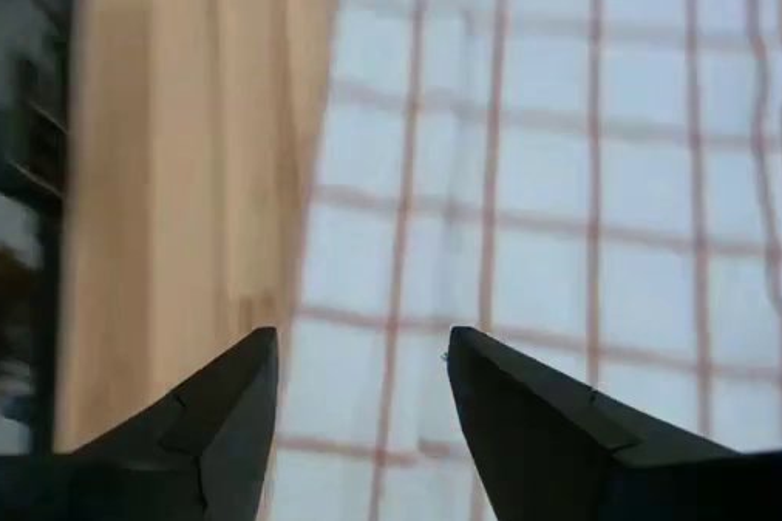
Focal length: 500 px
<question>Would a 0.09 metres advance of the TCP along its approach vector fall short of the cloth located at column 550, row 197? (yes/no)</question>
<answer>Yes.</answer>
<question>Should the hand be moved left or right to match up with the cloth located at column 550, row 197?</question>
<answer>Right.</answer>
